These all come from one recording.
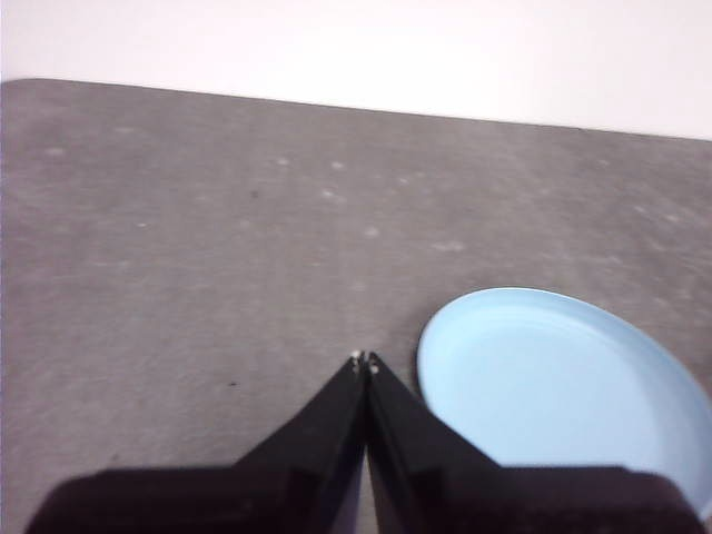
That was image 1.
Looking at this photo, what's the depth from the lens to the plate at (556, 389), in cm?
36.8
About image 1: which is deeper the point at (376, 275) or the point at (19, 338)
point at (376, 275)
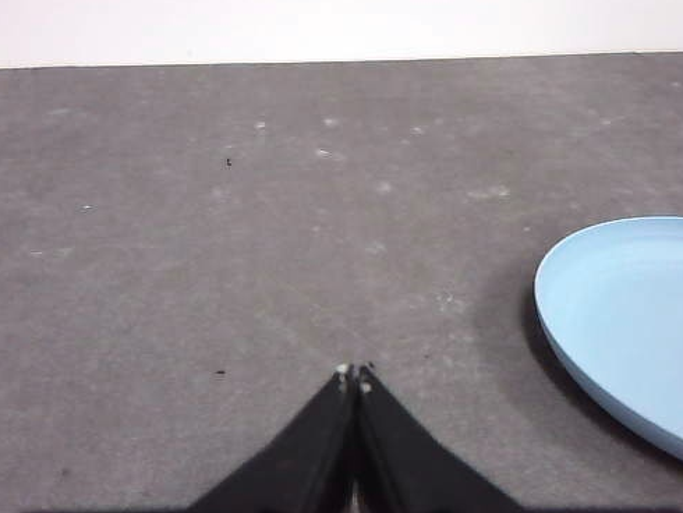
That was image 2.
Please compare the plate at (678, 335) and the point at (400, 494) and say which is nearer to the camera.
point at (400, 494)
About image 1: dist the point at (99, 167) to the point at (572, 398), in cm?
49.7
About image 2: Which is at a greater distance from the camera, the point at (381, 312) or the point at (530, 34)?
point at (530, 34)
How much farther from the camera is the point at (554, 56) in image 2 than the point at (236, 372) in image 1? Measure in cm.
45.6
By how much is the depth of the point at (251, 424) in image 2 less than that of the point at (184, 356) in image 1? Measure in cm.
6.9
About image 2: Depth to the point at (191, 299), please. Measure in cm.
35.7
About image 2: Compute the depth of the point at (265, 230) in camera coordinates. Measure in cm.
42.3
